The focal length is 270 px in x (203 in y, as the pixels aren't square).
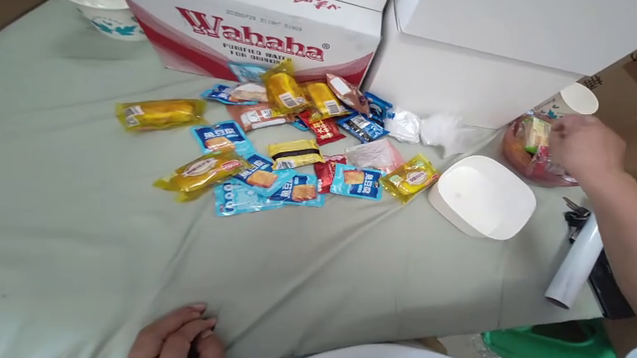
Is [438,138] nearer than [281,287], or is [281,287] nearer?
[281,287]

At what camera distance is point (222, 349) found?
33.3 cm

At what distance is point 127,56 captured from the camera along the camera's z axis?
0.518 meters

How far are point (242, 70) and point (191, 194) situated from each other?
0.922ft

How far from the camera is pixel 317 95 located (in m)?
0.432

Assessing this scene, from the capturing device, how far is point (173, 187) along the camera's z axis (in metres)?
0.400

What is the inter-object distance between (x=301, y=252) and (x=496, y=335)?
34.02 inches

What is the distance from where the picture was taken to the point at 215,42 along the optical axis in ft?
1.384

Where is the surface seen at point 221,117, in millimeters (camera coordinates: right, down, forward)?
(-155, -136, 478)

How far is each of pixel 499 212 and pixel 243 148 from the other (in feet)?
1.511

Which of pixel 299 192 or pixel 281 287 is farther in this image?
pixel 299 192

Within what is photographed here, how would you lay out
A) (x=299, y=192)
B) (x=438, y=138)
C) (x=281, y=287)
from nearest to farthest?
(x=281, y=287) < (x=299, y=192) < (x=438, y=138)

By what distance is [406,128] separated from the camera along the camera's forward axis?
1.596 feet

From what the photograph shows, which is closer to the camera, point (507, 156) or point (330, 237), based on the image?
point (330, 237)

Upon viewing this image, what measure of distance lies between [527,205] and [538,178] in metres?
0.107

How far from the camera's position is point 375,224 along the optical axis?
0.415 meters

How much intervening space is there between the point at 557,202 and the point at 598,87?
420 mm

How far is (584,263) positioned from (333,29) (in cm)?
64.0

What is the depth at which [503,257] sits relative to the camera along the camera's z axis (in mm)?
413

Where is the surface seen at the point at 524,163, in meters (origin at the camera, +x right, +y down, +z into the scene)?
(0.421, -0.038, 0.471)

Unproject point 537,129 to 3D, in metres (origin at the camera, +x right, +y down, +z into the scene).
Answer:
(0.456, -0.133, 0.463)

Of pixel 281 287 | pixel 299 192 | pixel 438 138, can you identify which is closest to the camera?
pixel 281 287

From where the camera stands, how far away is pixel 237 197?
0.420 meters
